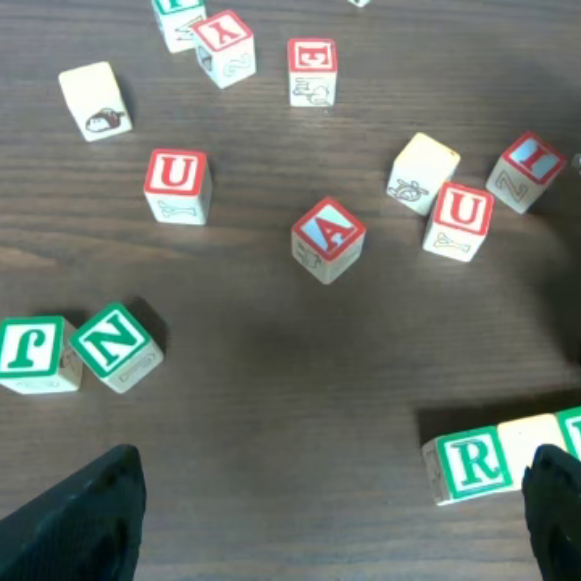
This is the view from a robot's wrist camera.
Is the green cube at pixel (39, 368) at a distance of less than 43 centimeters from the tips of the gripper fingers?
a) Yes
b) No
a) Yes
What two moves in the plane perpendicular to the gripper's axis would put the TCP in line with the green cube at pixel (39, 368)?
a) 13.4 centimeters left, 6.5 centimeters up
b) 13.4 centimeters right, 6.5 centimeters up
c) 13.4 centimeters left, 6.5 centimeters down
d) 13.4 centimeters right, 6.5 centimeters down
c) 13.4 centimeters left, 6.5 centimeters down
